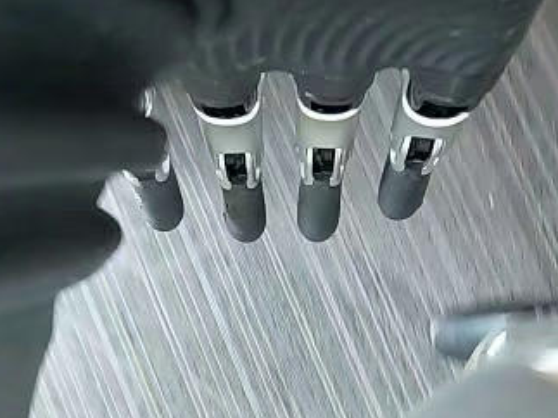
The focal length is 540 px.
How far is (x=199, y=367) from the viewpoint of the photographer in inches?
25.13

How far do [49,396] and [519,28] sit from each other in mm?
742

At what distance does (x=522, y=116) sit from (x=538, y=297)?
0.583 ft

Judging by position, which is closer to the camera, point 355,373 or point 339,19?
point 339,19

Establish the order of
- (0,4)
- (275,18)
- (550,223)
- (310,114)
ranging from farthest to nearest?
(550,223) > (310,114) > (275,18) > (0,4)

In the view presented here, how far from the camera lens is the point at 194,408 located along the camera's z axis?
641 mm

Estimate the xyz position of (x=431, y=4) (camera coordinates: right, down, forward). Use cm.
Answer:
(1.7, -2.3, 6.8)

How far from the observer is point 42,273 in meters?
0.060

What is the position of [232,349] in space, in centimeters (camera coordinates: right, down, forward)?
(-5.6, 16.7, 62.7)

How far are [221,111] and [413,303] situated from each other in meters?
0.480

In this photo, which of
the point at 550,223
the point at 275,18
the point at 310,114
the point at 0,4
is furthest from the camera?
the point at 550,223

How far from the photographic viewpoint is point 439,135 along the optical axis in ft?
0.466

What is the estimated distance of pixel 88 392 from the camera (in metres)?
0.674

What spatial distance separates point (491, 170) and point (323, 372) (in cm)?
27.7

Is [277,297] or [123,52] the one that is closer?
[123,52]

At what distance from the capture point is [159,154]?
7.2 centimetres

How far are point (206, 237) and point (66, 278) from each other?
57.2cm

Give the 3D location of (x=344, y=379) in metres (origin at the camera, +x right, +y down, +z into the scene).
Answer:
(0.074, 0.193, 0.595)

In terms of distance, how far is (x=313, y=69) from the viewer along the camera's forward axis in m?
0.085

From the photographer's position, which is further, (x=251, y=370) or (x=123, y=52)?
(x=251, y=370)

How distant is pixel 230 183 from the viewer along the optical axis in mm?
170

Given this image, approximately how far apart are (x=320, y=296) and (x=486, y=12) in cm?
54.2

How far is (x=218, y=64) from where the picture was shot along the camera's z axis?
0.253 feet
